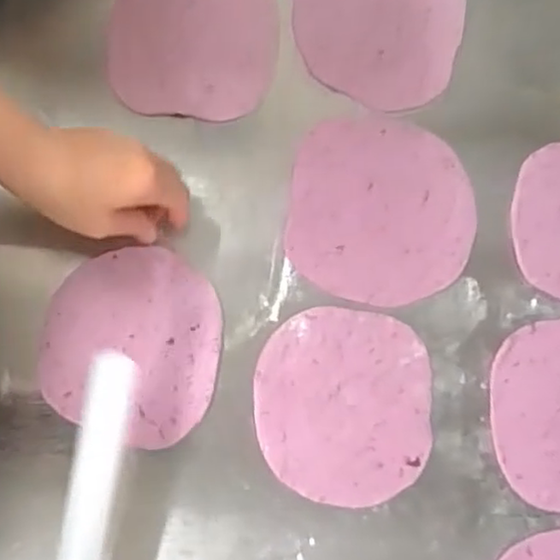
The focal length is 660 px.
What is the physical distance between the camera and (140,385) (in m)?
0.478

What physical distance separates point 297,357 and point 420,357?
91 millimetres

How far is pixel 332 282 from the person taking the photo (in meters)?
0.513

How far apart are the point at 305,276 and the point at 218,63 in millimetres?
184

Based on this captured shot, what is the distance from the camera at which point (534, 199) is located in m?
0.545

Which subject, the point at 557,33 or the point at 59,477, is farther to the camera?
the point at 557,33

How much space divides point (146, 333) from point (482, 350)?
0.252 metres

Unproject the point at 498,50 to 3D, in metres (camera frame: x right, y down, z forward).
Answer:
(0.182, -0.195, 0.583)

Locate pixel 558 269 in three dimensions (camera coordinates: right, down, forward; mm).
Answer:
(209, -8, 539)

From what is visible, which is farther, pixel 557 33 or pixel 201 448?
pixel 557 33

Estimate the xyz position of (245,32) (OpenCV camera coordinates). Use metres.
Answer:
(-0.028, -0.198, 0.527)

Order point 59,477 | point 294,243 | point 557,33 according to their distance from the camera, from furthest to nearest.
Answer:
point 557,33, point 294,243, point 59,477

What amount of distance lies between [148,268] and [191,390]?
0.095m

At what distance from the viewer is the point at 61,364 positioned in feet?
1.563

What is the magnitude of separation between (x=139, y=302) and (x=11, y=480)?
0.157 m

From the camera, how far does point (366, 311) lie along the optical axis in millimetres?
512

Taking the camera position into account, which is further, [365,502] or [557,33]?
[557,33]

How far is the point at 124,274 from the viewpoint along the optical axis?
1.597 ft

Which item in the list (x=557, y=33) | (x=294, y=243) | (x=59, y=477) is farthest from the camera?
(x=557, y=33)

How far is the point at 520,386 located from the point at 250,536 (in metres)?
0.227

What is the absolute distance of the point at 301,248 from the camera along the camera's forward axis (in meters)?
0.515

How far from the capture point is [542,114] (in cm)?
57.5

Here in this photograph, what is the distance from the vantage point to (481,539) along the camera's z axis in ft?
1.629
